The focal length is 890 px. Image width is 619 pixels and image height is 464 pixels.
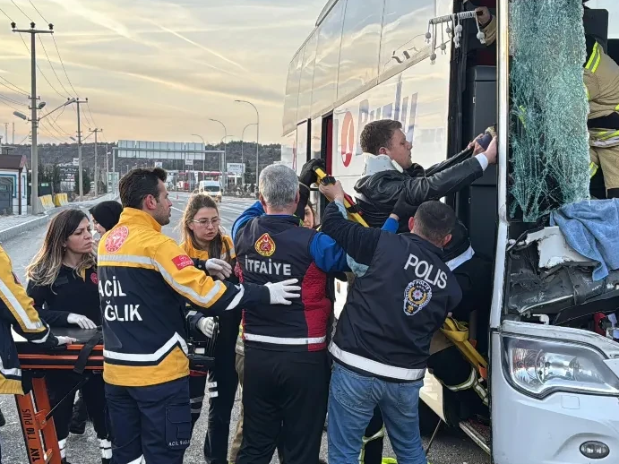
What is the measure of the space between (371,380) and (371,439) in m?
0.95

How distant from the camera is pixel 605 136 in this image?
4.92 metres

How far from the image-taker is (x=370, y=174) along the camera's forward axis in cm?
490

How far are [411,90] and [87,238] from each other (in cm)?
216

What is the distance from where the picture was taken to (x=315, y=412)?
14.3 ft

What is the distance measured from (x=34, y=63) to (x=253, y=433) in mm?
48848

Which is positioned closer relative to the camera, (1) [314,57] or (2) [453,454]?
(2) [453,454]

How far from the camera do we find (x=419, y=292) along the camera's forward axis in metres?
4.14

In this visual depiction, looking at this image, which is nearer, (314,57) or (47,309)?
(47,309)

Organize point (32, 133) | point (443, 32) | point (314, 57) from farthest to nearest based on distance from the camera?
point (32, 133) > point (314, 57) > point (443, 32)

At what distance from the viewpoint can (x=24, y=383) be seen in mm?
4553

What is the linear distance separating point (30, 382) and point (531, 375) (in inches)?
99.1

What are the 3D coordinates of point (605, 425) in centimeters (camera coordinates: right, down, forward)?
(128, 84, 383)

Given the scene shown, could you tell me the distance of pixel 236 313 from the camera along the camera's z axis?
5181 millimetres

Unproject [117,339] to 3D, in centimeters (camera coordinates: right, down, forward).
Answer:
(-88, 50, 409)

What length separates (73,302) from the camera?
16.9 feet

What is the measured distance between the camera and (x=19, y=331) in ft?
13.5

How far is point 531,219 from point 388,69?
2.42 m

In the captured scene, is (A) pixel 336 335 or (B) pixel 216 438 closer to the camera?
(A) pixel 336 335

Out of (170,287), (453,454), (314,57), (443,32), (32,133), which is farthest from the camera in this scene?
(32,133)

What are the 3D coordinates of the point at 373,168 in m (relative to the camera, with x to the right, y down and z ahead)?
(0.35, -0.34, 4.88)

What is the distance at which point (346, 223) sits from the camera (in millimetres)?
4330

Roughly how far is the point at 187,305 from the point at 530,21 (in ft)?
7.29
